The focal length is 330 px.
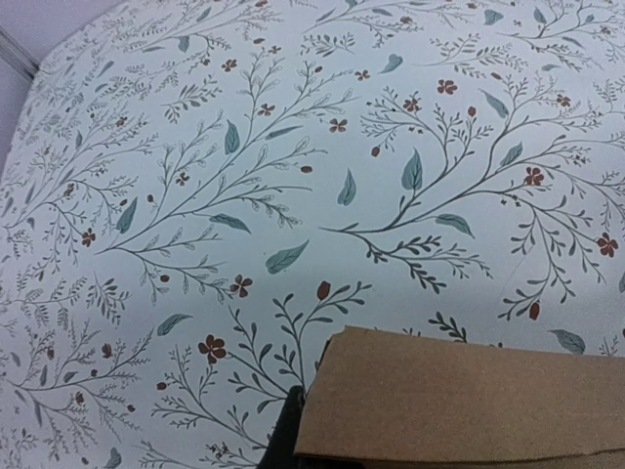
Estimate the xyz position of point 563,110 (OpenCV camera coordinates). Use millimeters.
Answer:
(205, -95, 202)

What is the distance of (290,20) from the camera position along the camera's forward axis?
293 millimetres

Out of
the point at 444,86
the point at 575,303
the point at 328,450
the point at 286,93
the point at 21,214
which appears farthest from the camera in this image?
the point at 21,214

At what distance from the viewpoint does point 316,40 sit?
0.897 feet

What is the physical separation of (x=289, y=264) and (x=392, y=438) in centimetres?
15.1

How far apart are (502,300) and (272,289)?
0.14 m

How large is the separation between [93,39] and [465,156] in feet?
1.83

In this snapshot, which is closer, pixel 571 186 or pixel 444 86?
pixel 571 186

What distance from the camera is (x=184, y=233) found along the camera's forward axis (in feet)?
0.77

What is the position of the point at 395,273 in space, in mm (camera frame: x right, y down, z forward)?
(51, 26, 194)

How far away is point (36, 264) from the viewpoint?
0.27 metres

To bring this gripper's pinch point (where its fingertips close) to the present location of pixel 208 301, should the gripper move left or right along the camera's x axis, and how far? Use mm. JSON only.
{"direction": "left", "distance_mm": 68}

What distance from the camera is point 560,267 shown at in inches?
6.71

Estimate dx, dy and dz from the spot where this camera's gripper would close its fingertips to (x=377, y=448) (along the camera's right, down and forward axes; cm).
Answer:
(1.5, -0.5, -3.2)

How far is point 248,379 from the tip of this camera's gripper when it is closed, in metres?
0.11

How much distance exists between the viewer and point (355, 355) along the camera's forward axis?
95 mm

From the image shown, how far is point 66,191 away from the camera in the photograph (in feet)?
0.94

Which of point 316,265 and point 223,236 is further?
point 223,236

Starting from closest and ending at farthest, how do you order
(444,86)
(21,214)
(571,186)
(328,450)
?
(328,450) < (571,186) < (444,86) < (21,214)

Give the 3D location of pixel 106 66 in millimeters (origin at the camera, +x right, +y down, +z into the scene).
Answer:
(-269, -216, 350)

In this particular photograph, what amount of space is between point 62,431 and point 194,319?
0.19 metres

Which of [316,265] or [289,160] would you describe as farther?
[289,160]

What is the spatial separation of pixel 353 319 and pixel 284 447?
132 mm

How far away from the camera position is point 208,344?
7.99 inches

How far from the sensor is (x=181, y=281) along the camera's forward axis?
8.73 inches

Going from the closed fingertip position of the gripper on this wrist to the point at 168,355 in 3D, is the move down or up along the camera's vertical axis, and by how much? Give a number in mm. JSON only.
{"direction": "down", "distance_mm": 35}

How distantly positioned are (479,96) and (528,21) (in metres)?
0.14
